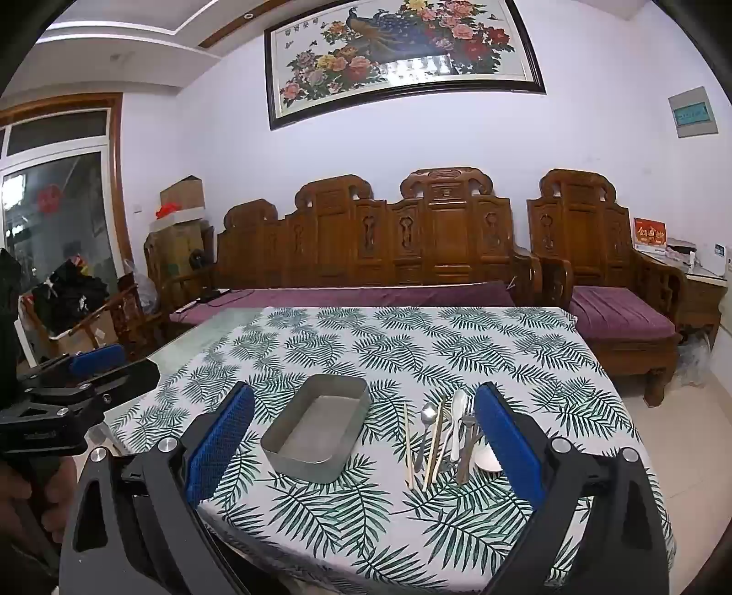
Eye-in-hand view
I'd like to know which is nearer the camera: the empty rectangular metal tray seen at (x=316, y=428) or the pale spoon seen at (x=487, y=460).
the pale spoon
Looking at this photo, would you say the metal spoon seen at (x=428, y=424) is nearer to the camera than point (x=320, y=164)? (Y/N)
Y
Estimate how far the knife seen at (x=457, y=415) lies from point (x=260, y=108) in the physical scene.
2233mm
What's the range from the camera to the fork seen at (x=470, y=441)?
387mm
